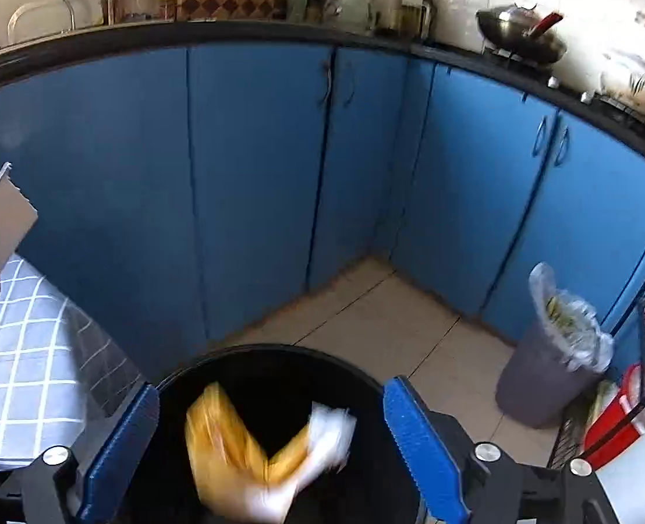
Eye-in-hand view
pixel (181, 402) distance from lens = 25 centimetres.
lens-to-pixel (498, 94) distance = 80 centimetres.
nearer of pixel (491, 93) and pixel (211, 63) = Pixel (211, 63).
pixel (301, 269) depth (from camera) = 102 centimetres.
depth of pixel (340, 167) = 92 centimetres.
